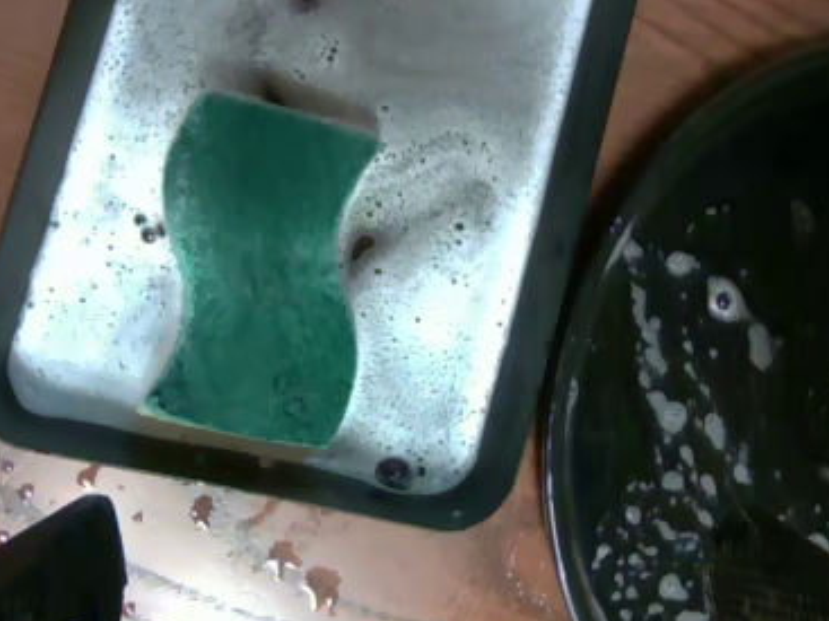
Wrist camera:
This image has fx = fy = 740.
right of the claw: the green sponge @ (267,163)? nope
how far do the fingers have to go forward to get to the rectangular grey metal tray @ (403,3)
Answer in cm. 23.2 centimetres
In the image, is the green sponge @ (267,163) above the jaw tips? yep
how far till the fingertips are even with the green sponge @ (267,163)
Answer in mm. 177 millimetres
